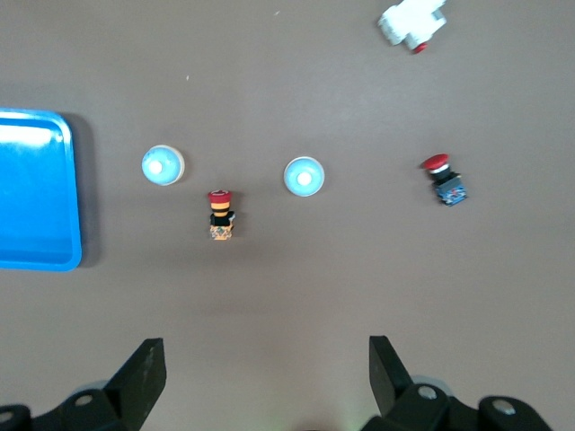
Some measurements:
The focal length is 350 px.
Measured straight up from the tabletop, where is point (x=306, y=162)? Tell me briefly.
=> It's 1.1 inches up.
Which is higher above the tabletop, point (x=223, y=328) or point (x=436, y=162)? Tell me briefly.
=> Point (x=436, y=162) is higher.
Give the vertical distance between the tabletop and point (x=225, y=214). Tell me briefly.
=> Its height is 1.0 inches.
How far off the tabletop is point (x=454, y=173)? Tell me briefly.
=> Its height is 0.9 inches.
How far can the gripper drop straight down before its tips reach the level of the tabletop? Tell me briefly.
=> The drop is 16.6 inches.
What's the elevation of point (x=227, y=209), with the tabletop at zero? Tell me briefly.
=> Its height is 0.7 inches.
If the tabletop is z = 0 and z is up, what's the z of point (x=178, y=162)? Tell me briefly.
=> Its height is 0.9 inches.
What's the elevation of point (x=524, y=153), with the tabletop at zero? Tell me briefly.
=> Its height is 0.0 inches.
